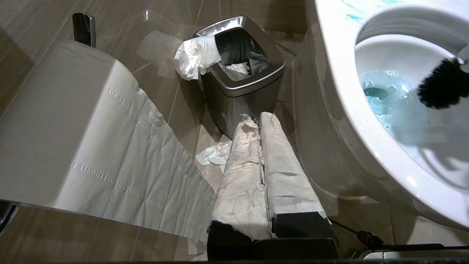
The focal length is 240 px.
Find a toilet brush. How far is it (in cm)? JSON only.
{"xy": [443, 87], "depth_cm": 52.2}
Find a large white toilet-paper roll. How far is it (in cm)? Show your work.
Position in the image: (96, 161)
Opposite edges: (95, 216), (126, 68)
Apparent span = √((126 − 95)² + (216 − 68)²) = 151 px
Physical span ≈ 10.5 cm
Distance from the camera = focal length × physical span / apparent span = 240 × 10.5 / 151 = 16.7 cm
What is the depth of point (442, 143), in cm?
48.5
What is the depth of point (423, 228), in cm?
71.4
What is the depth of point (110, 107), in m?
0.162
